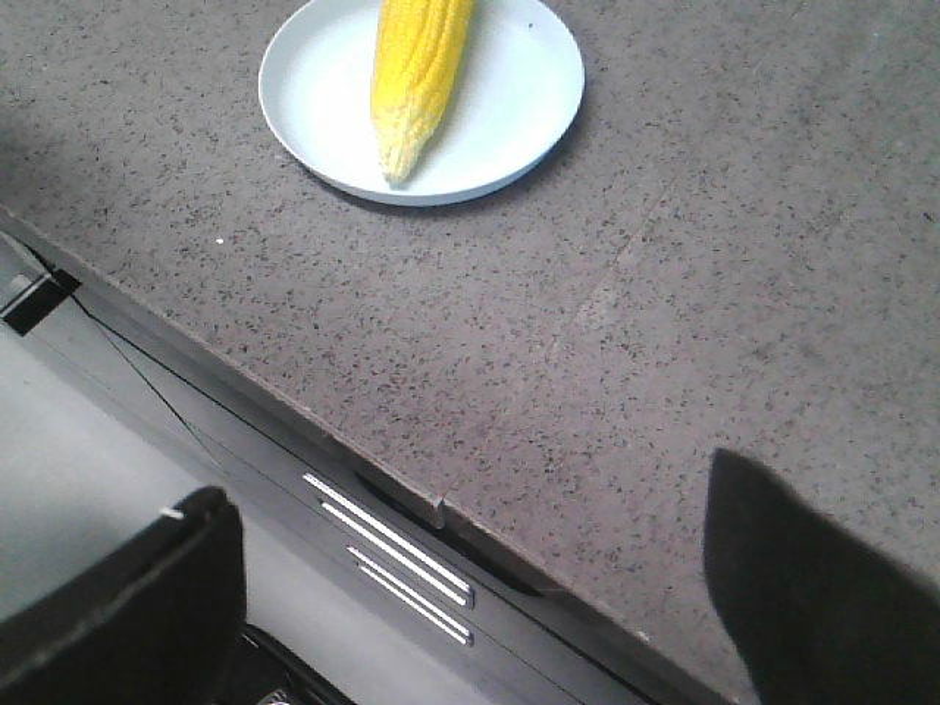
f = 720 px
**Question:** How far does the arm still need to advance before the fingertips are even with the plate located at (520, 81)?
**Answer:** 362mm

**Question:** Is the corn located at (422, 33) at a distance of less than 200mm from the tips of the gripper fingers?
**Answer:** No

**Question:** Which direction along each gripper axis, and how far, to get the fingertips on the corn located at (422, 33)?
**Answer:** Left 29mm, up 86mm, forward 324mm

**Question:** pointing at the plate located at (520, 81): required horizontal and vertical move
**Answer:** Right 27mm, up 61mm

